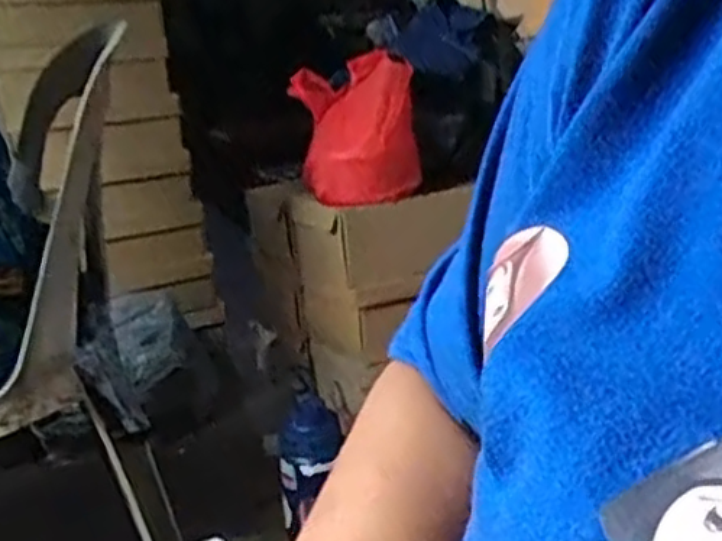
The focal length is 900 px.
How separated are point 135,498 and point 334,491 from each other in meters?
0.895

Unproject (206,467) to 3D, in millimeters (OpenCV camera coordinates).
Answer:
(-302, 386, 1773)

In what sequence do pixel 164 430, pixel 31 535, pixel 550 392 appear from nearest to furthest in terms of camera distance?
pixel 550 392
pixel 31 535
pixel 164 430

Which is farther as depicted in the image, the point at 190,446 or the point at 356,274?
the point at 190,446

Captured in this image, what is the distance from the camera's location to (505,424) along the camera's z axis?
0.193 metres

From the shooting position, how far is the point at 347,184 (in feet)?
3.670

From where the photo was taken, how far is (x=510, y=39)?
128.0 cm

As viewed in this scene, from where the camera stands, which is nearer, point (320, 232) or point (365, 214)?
point (365, 214)

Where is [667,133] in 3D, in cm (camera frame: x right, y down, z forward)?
(6.9, -3.1, 19.8)

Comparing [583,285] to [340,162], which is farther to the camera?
[340,162]

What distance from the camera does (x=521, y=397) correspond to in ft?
0.624

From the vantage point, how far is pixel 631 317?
186 millimetres

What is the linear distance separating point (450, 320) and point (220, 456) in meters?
1.541

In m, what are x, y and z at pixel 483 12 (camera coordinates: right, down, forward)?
(0.179, -0.377, 1.305)

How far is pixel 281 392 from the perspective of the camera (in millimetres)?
1866

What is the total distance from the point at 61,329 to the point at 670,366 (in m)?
0.913

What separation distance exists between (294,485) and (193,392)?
2.340 ft

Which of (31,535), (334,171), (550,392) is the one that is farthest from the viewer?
(31,535)

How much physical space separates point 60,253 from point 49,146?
47.3cm

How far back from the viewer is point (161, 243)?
1.956m

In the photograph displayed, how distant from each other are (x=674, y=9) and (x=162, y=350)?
1622 mm

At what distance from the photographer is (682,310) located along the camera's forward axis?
0.591ft

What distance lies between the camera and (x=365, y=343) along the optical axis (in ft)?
3.828
